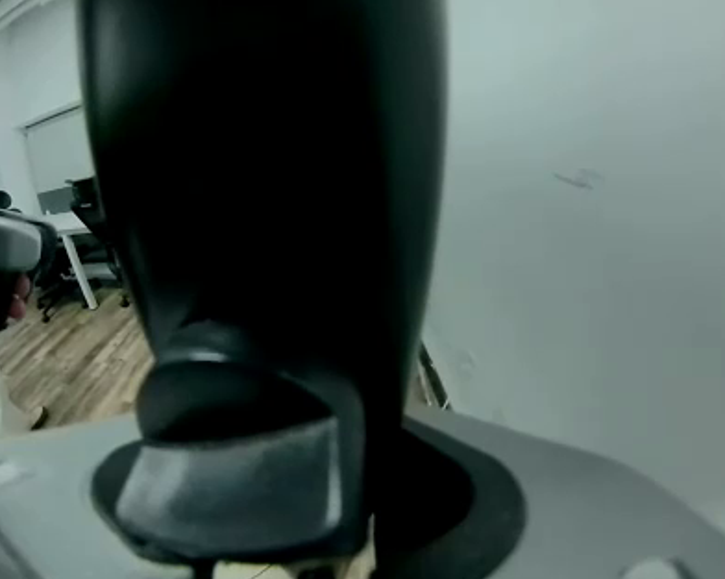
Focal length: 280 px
The distance from the camera to point (74, 409) is 104.7 cm.
The actual distance between point (74, 409) and point (481, 295) is close to 212.0 cm.
The estimated distance from point (509, 185) to point (548, 348) is 41.8 cm.
Point (502, 111) sits 64.6 cm from the camera.
From where the picture was taken, point (481, 295) is about 90.7 cm away.
As far as I can tell, point (548, 348) is 62.6 cm from the camera.
Of point (485, 71) and point (546, 106), the shallower in depth is point (546, 106).
From the lens, point (509, 185) is about 69.5 cm away.
